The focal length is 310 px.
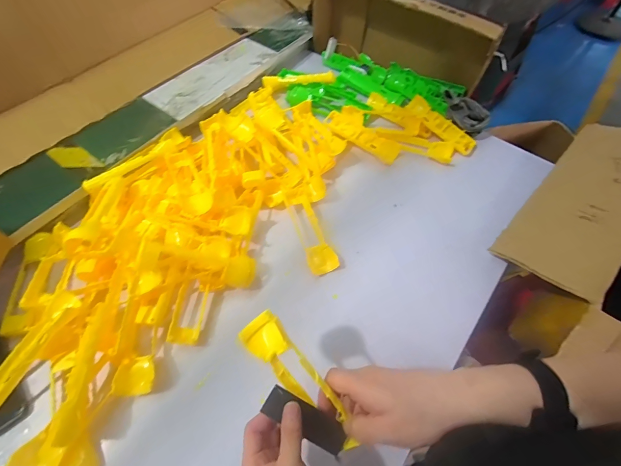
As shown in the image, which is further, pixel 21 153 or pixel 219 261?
pixel 21 153

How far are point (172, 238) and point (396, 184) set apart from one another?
421 millimetres

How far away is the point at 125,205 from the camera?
552 millimetres

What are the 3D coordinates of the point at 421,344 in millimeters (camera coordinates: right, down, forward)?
(165, 165, 466)

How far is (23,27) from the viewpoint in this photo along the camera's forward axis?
60.9 centimetres

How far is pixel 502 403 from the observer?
281 mm

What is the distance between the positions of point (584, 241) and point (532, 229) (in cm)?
6.8

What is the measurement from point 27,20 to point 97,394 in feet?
2.30

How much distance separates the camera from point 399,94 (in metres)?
0.72

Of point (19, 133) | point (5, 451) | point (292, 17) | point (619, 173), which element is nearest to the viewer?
point (5, 451)

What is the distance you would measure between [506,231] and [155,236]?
57.6 centimetres

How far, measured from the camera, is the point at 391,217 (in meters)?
0.59

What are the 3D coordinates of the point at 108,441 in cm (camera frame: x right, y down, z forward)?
(-26.3, 27.2, 41.0)

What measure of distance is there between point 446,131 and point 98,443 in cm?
78.0

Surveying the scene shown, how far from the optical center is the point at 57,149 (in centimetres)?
57.4

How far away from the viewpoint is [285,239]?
557 mm

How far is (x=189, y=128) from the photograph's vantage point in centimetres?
63.9

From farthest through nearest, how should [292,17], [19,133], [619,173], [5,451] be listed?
[292,17] → [19,133] → [619,173] → [5,451]

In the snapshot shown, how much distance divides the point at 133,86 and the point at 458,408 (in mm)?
836

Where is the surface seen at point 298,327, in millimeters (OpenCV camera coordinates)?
(-19, 149, 495)

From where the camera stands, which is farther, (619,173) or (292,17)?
(292,17)

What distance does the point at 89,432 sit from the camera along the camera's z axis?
40.7cm
